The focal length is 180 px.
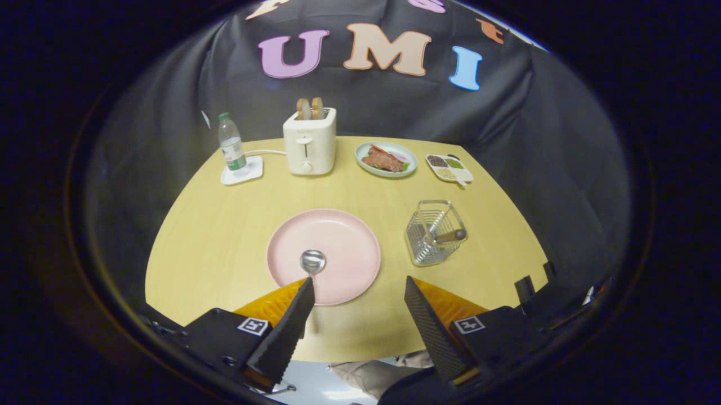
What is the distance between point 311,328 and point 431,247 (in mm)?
245

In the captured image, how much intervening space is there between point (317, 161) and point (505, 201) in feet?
2.102

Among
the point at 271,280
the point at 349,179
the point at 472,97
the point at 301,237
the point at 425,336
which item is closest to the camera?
the point at 425,336

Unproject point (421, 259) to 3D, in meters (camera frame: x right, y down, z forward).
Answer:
(0.100, 0.099, 0.305)

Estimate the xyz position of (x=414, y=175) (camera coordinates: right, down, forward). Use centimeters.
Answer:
(15.4, -12.5, 55.1)

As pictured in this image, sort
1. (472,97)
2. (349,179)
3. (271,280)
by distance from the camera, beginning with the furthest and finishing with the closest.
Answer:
(472,97)
(349,179)
(271,280)

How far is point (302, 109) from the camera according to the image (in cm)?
39.8

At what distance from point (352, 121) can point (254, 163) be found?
0.480 m

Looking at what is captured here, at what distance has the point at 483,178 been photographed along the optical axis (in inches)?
24.03

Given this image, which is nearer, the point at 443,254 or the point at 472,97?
the point at 443,254

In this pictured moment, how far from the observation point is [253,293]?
0.814 ft

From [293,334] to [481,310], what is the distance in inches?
4.36

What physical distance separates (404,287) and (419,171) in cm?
42.3

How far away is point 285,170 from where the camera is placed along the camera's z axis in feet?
1.612

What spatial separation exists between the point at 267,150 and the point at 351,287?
55.7 centimetres

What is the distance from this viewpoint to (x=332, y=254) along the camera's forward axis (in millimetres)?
323

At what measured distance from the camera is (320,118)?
0.428 meters

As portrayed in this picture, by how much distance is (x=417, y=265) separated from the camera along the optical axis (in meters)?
0.331

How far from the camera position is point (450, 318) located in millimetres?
75

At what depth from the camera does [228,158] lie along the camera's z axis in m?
0.386

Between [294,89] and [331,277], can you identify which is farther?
[294,89]

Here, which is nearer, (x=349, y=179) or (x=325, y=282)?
(x=325, y=282)

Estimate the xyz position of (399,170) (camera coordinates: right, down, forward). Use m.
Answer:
(0.096, -0.127, 0.492)
